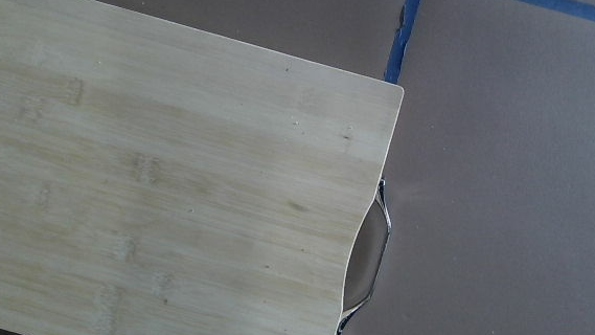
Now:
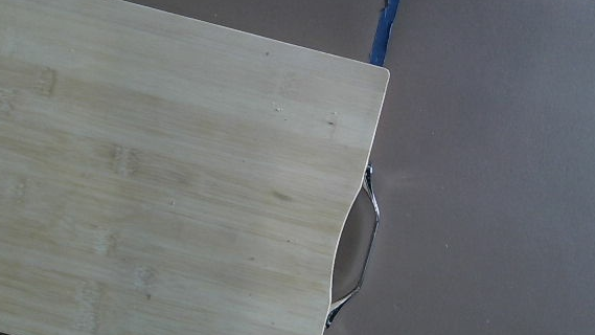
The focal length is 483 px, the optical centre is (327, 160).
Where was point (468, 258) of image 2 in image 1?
[476, 270]
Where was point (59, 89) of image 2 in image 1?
[85, 99]
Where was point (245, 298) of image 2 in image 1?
[259, 305]
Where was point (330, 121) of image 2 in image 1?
[346, 136]
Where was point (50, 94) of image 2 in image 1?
[77, 104]
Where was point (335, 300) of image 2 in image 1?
[346, 309]
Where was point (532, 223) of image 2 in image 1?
[538, 237]
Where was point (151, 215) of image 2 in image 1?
[170, 222]
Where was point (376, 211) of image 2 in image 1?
[388, 223]
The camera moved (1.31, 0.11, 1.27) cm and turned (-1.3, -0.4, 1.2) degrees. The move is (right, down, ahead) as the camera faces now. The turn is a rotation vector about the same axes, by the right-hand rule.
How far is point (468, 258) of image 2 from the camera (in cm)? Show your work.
Same point in image 1: (476, 270)
Lens distortion: small
Without the rotation = (476, 270) rotated by (1.3, 0.4, -1.2) degrees = (481, 256)
Shift in x = 481 − 468 = 13 px
Pixels from centre = 481 − 327 = 154 px
Depth = (focal length × move right − pixels from centre × move ahead) / shift = (483 × 1.31 − 154 × 1.27) / 13 = (632.73 − 195.58) / 13 = 437.15 / 13 = 33.6 cm
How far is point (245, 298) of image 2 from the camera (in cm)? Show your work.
Same point in image 1: (259, 305)
Lens distortion: small
Without the rotation = (259, 305) rotated by (1.3, 0.4, -1.2) degrees = (266, 294)
Shift in x = 266 − 245 = 21 px
Pixels from centre = 266 − 327 = -61 px
Depth = (focal length × move right − pixels from centre × move ahead) / shift = (483 × 1.31 − (-61) × 1.27) / 21 = (632.73 − (-77.47)) / 21 = 710.2 / 21 = 33.8 cm
